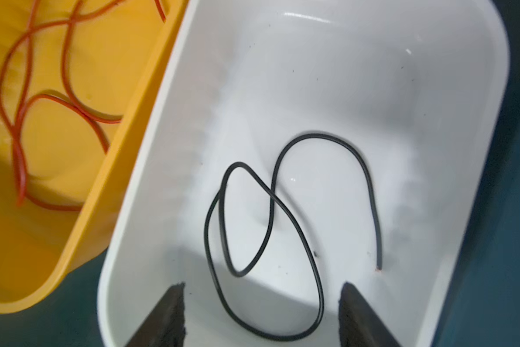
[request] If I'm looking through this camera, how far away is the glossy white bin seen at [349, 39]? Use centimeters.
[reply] 20.6
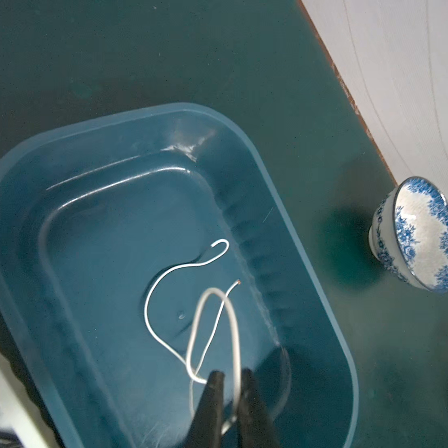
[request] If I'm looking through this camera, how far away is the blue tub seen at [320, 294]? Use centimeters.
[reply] 19.2
